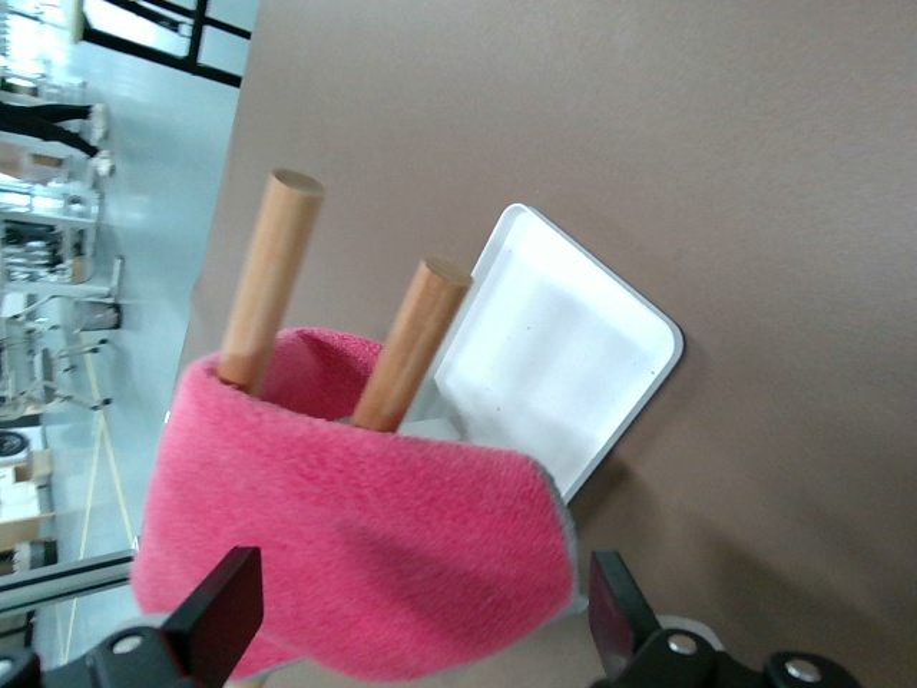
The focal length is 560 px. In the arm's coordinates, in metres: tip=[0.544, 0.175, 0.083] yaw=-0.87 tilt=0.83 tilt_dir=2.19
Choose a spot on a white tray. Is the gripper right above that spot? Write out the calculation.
White tray: at (555, 351)
Where the gripper would land: (428, 560)
Error right in the picture ≈ -0.020 m (measured in the arm's xy plane; from this camera angle, the point appears right of the landing spot)
Error up in the picture ≈ 0.059 m
Picture right, in the arm's axes = (cos(yaw), sin(yaw)) = (cos(-0.87), sin(-0.87)) = (0.645, -0.764)
Picture up, in the arm's axes = (-sin(yaw), cos(yaw)) = (0.764, 0.645)
Move = error right · picture right + error up · picture up = -0.020 · (0.645, -0.764) + 0.059 · (0.764, 0.645) = (0.032, 0.053) m
Target = tip + move = (0.544, 0.175) + (0.032, 0.053) = (0.576, 0.228) m
Distance to move = √(0.032² + 0.053²) = 0.062 m
Lined up (within 0.02 m)? 0.062 ≥ 0.02, so no
